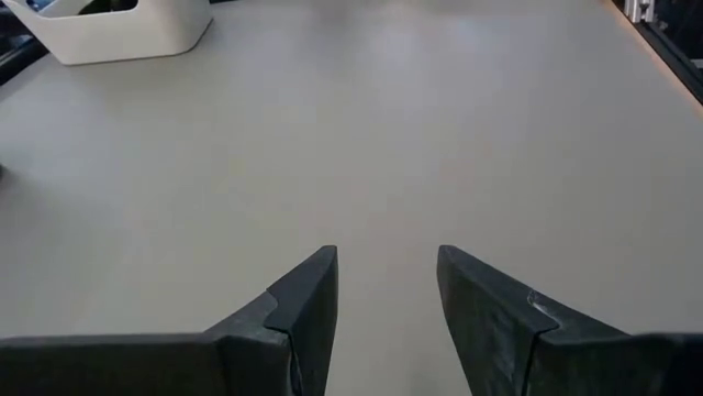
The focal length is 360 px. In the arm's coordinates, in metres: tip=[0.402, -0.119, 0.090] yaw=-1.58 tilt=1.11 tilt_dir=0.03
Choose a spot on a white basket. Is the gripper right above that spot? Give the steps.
White basket: pixel (157, 29)
Spot straight below the gripper: (388, 368)
Error right in the picture ~ -0.240 m
Error up in the picture ~ 0.357 m
Picture right, in the arm's axes = (cos(yaw), sin(yaw)) = (cos(-1.58), sin(-1.58)) = (-0.009, -1.000)
Picture up, in the arm's axes = (-sin(yaw), cos(yaw)) = (1.000, -0.009)
Move = error right * picture right + error up * picture up = -0.240 * (-0.009, -1.000) + 0.357 * (1.000, -0.009) = (0.359, 0.237) m
New position = tip + move = (0.402, -0.119) + (0.359, 0.237) = (0.761, 0.118) m
Length of the move = sqrt(0.359**2 + 0.237**2) = 0.430 m
Lined up (within 0.02 m)? 0.430 >= 0.02, so no
